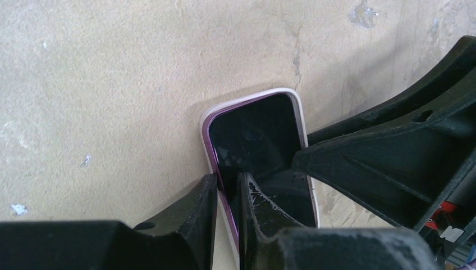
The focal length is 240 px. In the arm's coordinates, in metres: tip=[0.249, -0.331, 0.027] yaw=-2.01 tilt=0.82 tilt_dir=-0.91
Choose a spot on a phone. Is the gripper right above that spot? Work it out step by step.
Phone: pixel (252, 126)
Where the gripper would land: (223, 174)
Gap right in the picture: about 0.020 m
Gap up in the picture: about 0.030 m
Picture right, in the arm's axes = (cos(yaw), sin(yaw)) = (cos(-2.01), sin(-2.01)) = (-0.425, -0.905)
Picture up, in the arm's axes = (-sin(yaw), cos(yaw)) = (0.905, -0.425)
Move = gap right * picture right + gap up * picture up = 0.020 * (-0.425, -0.905) + 0.030 * (0.905, -0.425) = (0.019, -0.031) m
Target = tip + move = (0.249, -0.331) + (0.019, -0.031) = (0.268, -0.362) m
Length of the move = sqrt(0.019^2 + (-0.031)^2) = 0.036 m
Lined up (within 0.02 m)? 0.036 >= 0.02, so no
